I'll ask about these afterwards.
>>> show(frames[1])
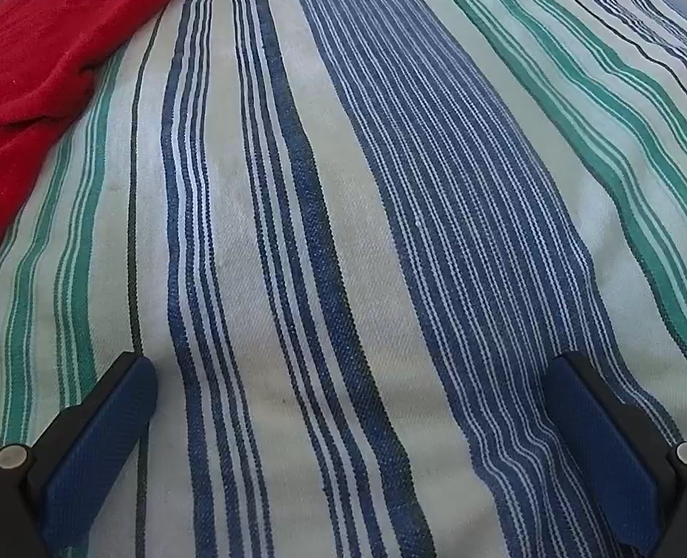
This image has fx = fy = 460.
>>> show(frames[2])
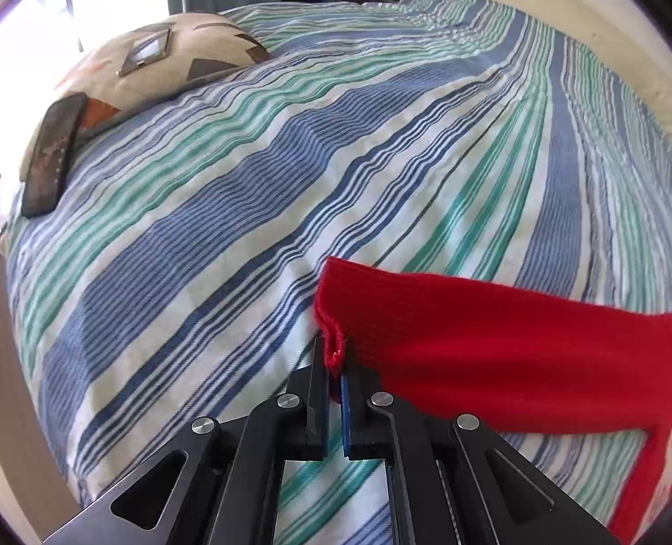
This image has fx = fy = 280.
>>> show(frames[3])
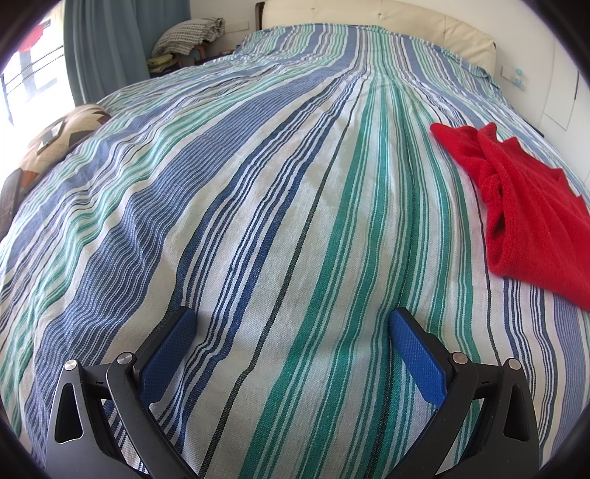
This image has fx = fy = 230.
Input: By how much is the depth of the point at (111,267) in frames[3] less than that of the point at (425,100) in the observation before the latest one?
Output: 5.2 inches
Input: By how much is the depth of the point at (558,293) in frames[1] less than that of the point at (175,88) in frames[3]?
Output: 12.1 inches
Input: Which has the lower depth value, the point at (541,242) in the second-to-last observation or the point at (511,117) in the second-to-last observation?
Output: the point at (541,242) in the second-to-last observation
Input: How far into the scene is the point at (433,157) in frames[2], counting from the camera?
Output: 7.3 inches
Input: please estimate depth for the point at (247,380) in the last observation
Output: 2.9 inches
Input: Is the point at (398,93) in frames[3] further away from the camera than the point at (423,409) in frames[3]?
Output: yep
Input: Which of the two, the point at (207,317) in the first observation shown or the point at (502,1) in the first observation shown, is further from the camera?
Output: the point at (502,1) in the first observation shown
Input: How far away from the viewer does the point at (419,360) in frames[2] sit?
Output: 4.5 inches
